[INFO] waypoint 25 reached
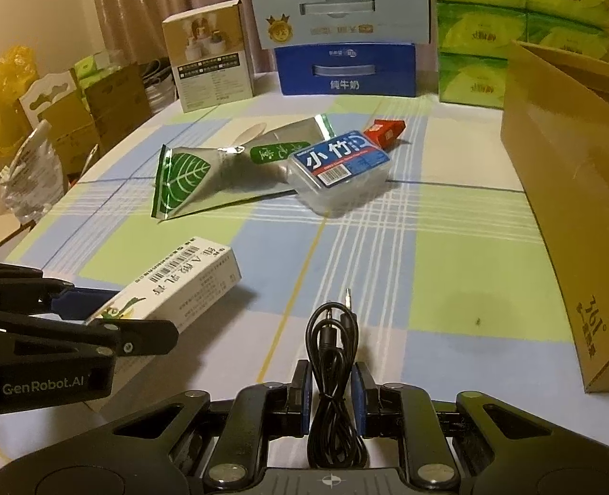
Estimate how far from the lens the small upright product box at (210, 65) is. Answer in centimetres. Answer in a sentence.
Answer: It's roughly 54.6 centimeters from the lens.
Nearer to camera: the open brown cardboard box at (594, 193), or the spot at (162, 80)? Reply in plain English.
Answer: The open brown cardboard box at (594, 193), by the look of it.
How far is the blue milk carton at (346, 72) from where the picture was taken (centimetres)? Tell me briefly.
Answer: Estimated at 51.5 centimeters.
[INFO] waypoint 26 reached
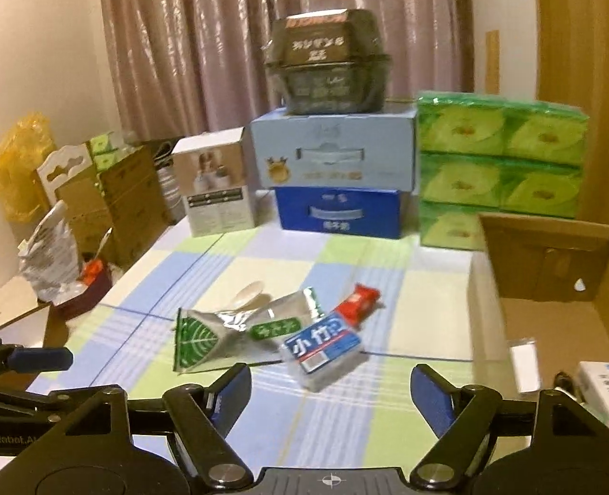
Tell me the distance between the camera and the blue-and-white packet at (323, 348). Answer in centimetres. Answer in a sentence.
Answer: It's roughly 37.3 centimeters from the lens.
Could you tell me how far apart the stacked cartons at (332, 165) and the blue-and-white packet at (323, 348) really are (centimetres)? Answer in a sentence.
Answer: My estimate is 32.2 centimeters.
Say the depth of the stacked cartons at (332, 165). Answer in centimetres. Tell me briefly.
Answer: 58.1 centimeters, roughly.
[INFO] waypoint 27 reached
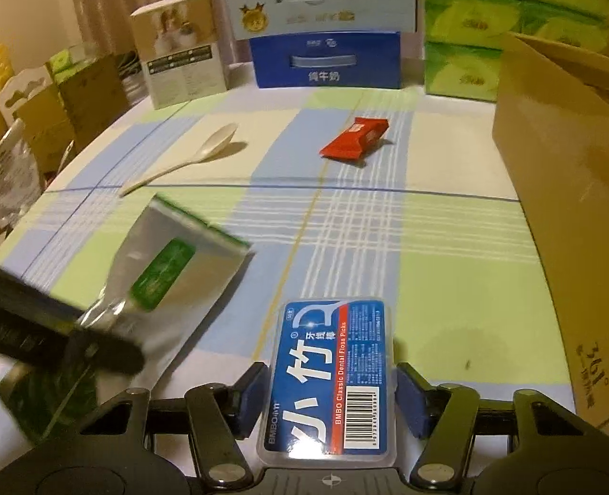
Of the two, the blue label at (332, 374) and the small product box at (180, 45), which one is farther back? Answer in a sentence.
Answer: The small product box is farther.
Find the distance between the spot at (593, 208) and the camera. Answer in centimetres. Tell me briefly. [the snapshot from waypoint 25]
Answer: Estimated at 15.1 centimeters.
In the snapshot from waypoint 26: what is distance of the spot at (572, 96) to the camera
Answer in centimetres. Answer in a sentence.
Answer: The spot at (572, 96) sits about 52.2 centimeters away.
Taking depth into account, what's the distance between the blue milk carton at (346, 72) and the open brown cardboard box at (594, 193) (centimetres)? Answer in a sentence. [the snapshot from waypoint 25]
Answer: It comes to 45.1 centimeters.
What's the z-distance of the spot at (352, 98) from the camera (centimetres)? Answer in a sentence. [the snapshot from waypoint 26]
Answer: The spot at (352, 98) sits about 52.3 centimeters away.
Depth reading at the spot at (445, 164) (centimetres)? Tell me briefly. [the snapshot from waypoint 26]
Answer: 49.7 centimeters from the camera.
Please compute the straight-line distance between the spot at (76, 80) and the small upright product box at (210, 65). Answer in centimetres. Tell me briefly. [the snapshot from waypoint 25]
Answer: 116.3 centimeters or so.
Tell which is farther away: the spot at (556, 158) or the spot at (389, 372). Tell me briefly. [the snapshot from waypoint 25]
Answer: Probably the spot at (556, 158).
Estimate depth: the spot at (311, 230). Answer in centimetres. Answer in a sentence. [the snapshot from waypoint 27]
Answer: It's 27.1 centimeters away.
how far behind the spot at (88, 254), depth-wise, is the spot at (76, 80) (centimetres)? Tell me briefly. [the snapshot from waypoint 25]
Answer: 89.7 centimeters farther.
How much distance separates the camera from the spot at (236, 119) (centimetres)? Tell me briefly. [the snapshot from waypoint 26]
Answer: 165.2 centimeters or so.
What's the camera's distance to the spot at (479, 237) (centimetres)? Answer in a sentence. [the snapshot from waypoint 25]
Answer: The camera is 25.2 centimeters from the spot at (479, 237).
